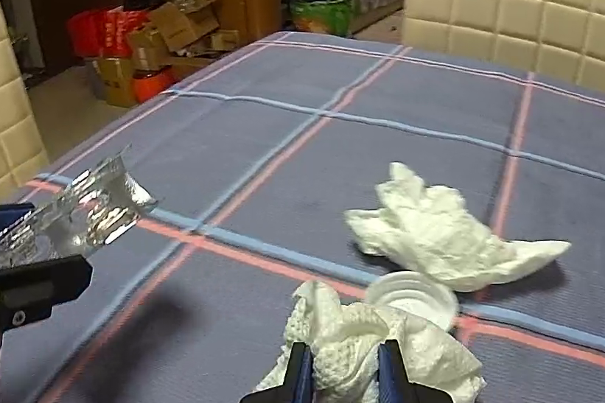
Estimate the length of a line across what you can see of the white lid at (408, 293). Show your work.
Actual size ≈ 3.9 cm
Edge pixels: (373, 281), (456, 310)
Size in pixels = √((456 − 373)² + (310 − 281)²) = 88 px
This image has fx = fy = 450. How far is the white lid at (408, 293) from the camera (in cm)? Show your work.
Depth = focal length × actual size ÷ size in pixels = 450 × 3.9 ÷ 88 = 19.9 cm
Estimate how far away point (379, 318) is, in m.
0.132
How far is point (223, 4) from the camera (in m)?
2.044
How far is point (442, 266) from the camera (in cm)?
20.0
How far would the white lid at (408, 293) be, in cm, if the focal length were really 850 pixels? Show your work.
Depth = focal length × actual size ÷ size in pixels = 850 × 3.9 ÷ 88 = 37.7 cm
